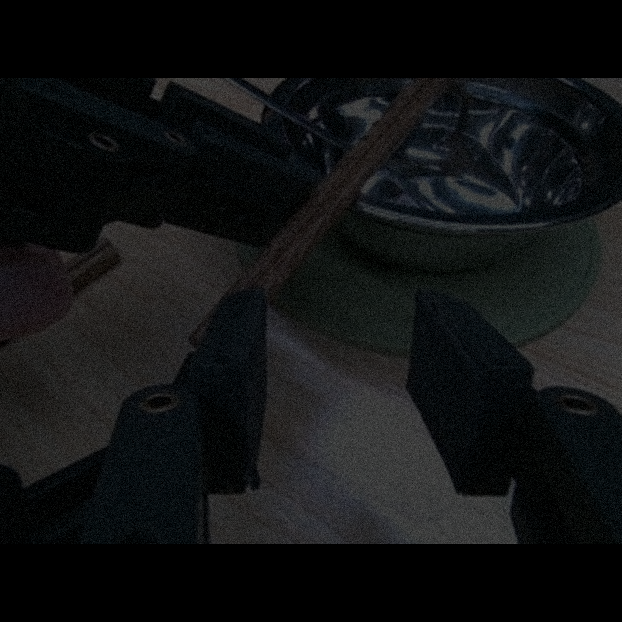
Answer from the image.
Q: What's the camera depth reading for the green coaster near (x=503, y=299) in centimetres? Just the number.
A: 17.7
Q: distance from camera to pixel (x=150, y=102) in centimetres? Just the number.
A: 12.2
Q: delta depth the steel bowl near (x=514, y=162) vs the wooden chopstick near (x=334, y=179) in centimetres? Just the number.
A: 7.0
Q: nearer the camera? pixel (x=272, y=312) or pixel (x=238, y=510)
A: pixel (x=238, y=510)
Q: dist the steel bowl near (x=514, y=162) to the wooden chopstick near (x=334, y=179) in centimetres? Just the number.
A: 11.1
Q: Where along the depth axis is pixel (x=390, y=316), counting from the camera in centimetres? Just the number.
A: 17.2
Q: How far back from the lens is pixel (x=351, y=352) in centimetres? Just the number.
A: 16.7
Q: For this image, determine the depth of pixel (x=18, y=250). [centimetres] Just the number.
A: 8.9
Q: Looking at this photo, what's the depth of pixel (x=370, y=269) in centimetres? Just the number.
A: 18.7
